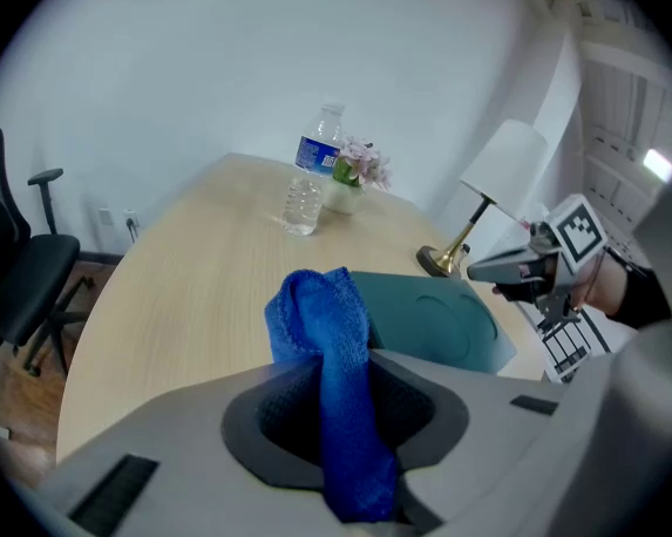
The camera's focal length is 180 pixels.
farther from camera: point (430, 184) or point (422, 145)?
=> Point (430, 184) is further.
Guess how far point (408, 346) is from the lens.
=> Roughly 0.138 m from the viewpoint.
How far is point (408, 346) from point (465, 154)?
=> I'd say 1.286 m.
How far is point (187, 262) located from point (361, 347)?
=> Looks like 0.237 m.
depth from camera for point (187, 262)
=> Point (187, 262) sits about 0.193 m away.
Pick the farther one: point (313, 371) or point (465, 154).
=> Point (465, 154) is further.
